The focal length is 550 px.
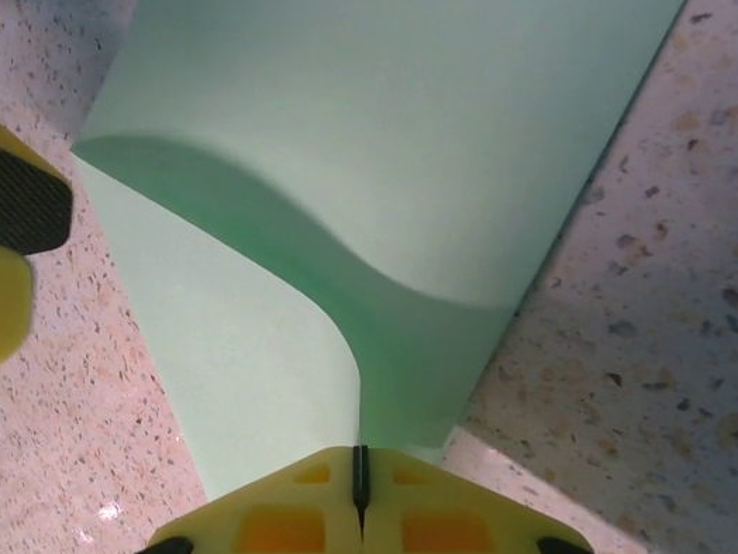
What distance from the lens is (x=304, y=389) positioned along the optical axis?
0.384 feet

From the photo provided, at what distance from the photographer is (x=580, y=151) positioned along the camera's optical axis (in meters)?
0.083

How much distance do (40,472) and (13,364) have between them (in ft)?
0.154

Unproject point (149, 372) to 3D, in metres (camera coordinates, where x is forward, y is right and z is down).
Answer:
(0.162, -0.065, 0.028)

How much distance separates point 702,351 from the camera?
80 mm

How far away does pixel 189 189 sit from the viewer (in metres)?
0.131

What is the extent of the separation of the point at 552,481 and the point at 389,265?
4.7 centimetres

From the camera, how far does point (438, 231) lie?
0.318ft

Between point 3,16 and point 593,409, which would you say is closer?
point 593,409

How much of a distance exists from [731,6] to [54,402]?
22.7cm

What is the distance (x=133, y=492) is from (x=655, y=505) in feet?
0.527

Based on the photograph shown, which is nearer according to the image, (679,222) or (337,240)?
(679,222)

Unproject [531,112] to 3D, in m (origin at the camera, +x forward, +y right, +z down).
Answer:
(0.085, 0.025, -0.025)

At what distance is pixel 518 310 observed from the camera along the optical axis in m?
0.094

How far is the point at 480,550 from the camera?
68 mm

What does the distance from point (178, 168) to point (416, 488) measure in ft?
0.309

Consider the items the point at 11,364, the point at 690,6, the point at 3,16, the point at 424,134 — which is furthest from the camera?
the point at 11,364

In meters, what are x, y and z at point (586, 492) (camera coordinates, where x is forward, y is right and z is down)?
(0.093, 0.037, 0.036)

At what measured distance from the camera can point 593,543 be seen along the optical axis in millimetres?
94

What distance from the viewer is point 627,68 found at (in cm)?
7.8

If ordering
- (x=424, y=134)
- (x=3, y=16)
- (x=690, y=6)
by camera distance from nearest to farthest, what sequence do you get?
(x=690, y=6)
(x=424, y=134)
(x=3, y=16)

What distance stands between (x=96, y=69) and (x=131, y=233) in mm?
45
